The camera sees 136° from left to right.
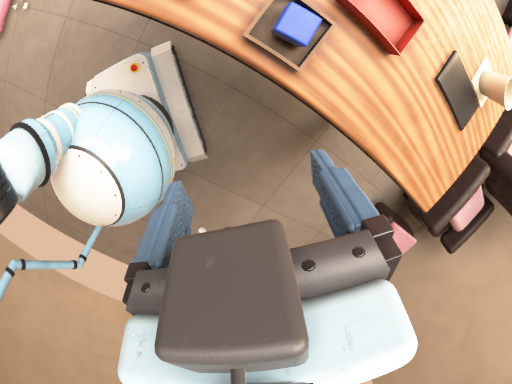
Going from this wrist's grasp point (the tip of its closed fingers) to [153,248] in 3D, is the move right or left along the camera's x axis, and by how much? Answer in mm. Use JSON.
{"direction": "left", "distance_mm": 47}

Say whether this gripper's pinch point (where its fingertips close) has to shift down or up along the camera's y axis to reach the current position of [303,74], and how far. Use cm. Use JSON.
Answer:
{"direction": "up", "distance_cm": 19.1}

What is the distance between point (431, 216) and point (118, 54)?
212.7cm

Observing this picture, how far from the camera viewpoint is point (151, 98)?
0.849 metres

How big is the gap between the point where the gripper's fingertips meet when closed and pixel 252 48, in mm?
259

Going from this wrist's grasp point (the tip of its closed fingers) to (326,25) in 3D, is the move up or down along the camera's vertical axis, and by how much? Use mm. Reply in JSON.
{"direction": "up", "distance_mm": 265}

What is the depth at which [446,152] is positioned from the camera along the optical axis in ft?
1.406

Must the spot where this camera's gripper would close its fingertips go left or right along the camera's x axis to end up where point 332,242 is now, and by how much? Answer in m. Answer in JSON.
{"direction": "right", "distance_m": 0.033}

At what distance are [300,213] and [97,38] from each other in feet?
6.002

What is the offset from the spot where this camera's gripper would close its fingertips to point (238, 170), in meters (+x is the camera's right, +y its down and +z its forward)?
(-0.106, -0.129, 1.212)

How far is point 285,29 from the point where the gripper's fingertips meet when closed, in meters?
0.238

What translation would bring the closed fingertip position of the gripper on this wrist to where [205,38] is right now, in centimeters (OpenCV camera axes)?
(-7.5, -23.7, 12.1)

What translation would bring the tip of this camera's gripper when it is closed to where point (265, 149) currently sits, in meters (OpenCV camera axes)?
(0.064, -0.250, 1.138)

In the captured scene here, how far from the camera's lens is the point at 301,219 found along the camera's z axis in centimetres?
167.0

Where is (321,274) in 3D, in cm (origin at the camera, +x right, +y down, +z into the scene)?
(2.1, 2.6, 6.2)

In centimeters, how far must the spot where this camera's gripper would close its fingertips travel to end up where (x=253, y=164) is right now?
120.5

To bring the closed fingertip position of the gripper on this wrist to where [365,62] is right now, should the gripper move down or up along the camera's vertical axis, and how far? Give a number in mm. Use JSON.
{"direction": "up", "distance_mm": 226}

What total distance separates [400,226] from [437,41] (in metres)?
1.599

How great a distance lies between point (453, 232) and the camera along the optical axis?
4.351 ft

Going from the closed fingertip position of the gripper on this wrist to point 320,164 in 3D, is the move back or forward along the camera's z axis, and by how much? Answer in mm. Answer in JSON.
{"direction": "back", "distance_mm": 28}
